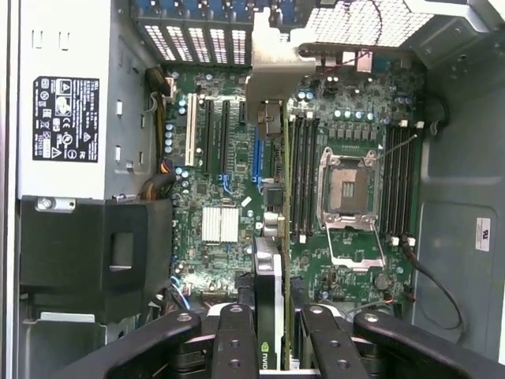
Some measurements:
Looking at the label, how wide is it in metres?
0.049
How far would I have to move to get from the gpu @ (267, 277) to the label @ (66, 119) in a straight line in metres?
0.204
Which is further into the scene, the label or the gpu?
label
